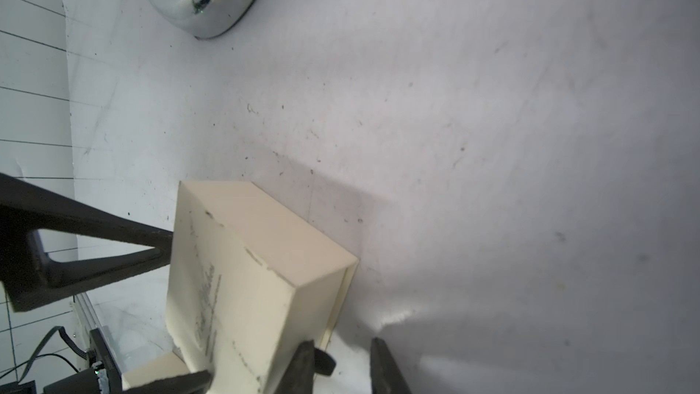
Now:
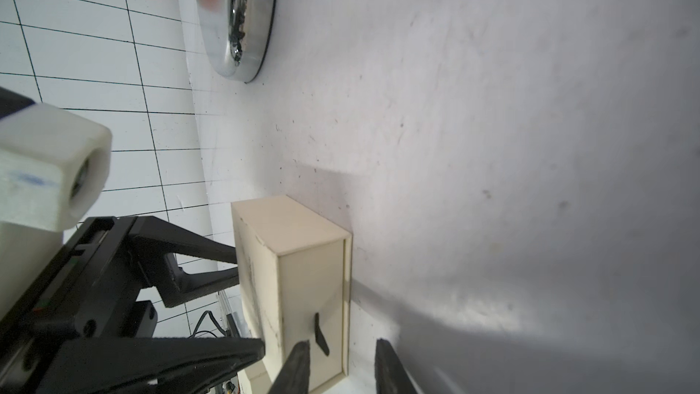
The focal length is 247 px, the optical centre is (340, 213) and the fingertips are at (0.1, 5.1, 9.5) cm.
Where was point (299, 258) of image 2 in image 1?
[312, 288]
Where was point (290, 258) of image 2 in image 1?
[306, 289]
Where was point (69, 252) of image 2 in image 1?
out of view
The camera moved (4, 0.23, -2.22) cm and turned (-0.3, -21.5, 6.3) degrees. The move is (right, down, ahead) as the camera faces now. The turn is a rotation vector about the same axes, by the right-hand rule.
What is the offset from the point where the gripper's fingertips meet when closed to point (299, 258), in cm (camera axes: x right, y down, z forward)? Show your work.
In image 1: (312, 288)
Lens distortion: small
With the camera's turn undone = (312, 288) rotated by (0.3, 21.5, -6.3) degrees = (415, 287)
Parallax in x = 415 - 299 = 116 px
Pixels from centre = 415 - 340 = 75 px
Depth = (focal length * move right - pixels from centre * move ahead) / parallax = (247 * 4 - 75 * (-2.22)) / 116 = (988 - (-166.5)) / 116 = 1154.5 / 116 = 10.0 cm
Right of the camera = (x - centre x) * depth / focal length = (299 - 340) * 10.0 / 247 = -1.7 cm
Down from the camera = (y - centre y) * depth / focal length = (258 - 213) * 10.0 / 247 = 1.8 cm
Offset = (right, down, depth) - fingertips = (-1.7, 1.8, 10.0) - (0.1, 5.1, 9.5) = (-1.8, -3.3, 0.5) cm
Between the fingers? no
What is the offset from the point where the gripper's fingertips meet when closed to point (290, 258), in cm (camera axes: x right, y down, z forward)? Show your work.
In image 1: (306, 289)
Lens distortion: small
With the camera's turn undone = (306, 289) rotated by (0.3, 21.5, -6.3) degrees = (409, 288)
Parallax in x = 409 - 290 = 119 px
Pixels from centre = 409 - 340 = 69 px
Depth = (focal length * move right - pixels from centre * move ahead) / parallax = (247 * 4 - 69 * (-2.22)) / 119 = (988 - (-153.18)) / 119 = 1141.18 / 119 = 9.6 cm
Right of the camera ~ -1.9 cm
Down from the camera ~ 1.6 cm
Offset = (right, down, depth) - fingertips = (-1.9, 1.6, 9.6) - (0.1, 5.1, 9.5) = (-2.0, -3.5, 0.1) cm
Between the fingers? no
